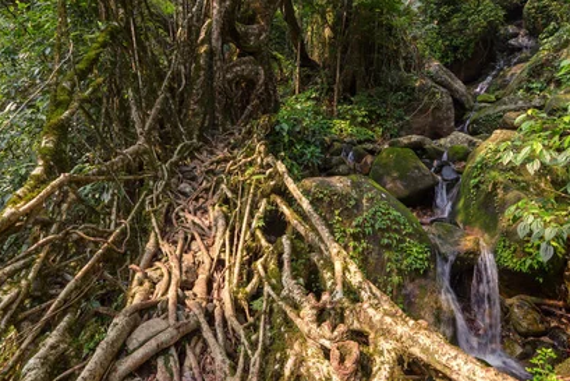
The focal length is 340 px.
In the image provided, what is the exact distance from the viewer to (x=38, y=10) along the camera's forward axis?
4447 mm

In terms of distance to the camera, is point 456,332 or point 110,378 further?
point 456,332

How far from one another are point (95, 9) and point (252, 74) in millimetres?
2251

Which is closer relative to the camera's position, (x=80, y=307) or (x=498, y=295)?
(x=80, y=307)

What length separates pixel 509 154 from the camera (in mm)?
2859

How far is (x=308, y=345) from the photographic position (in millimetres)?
1670

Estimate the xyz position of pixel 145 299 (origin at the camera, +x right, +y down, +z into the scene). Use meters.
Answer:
(-0.93, 0.74, 2.36)

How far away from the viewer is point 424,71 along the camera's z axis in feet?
32.8

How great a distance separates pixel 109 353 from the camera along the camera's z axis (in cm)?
197

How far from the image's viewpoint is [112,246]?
103 inches

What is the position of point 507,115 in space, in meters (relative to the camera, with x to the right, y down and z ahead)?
(5.55, -1.87, 8.07)

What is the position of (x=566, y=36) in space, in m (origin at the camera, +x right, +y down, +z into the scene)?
(7.90, -4.29, 9.00)

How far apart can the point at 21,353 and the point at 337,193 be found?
3316 mm

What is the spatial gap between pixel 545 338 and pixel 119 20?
6.25m

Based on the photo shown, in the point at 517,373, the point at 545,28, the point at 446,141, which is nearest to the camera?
the point at 517,373

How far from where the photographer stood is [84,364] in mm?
1916

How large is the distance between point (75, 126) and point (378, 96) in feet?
26.2

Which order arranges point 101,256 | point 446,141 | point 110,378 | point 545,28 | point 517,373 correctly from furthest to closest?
1. point 545,28
2. point 446,141
3. point 517,373
4. point 101,256
5. point 110,378

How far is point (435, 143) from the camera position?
814 centimetres

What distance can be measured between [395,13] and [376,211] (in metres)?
6.82

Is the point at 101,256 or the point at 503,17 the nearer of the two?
the point at 101,256

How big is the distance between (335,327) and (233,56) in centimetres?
533

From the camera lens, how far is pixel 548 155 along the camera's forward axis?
99.2 inches
